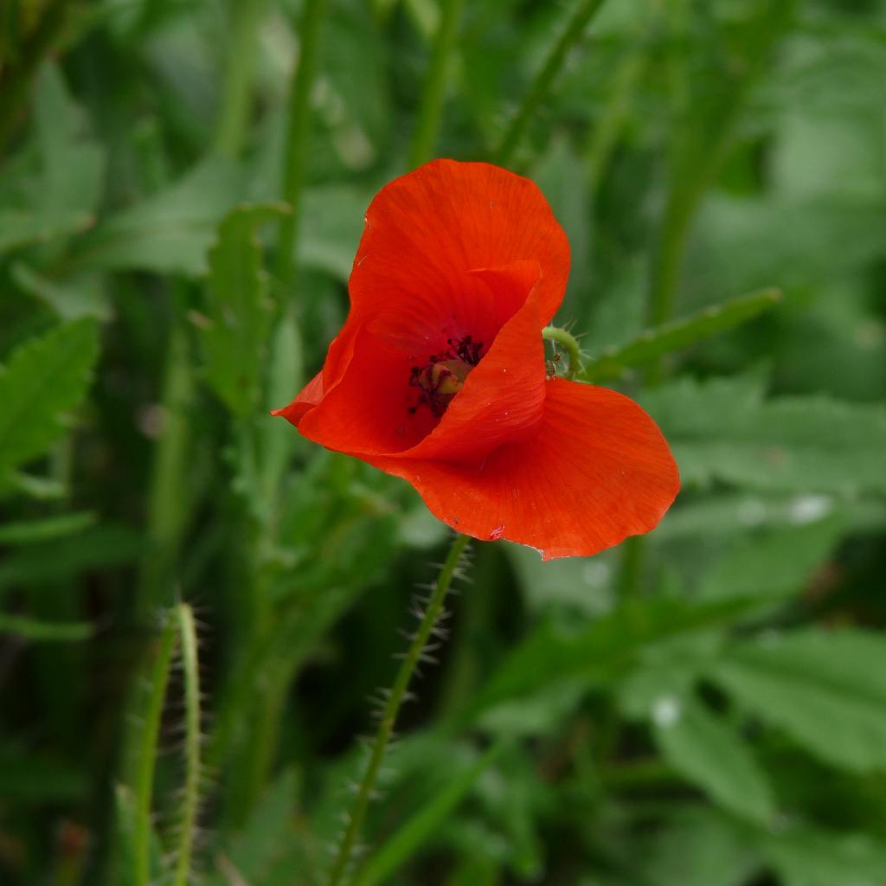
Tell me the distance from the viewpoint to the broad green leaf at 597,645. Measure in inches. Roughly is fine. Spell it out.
Thirteen inches.
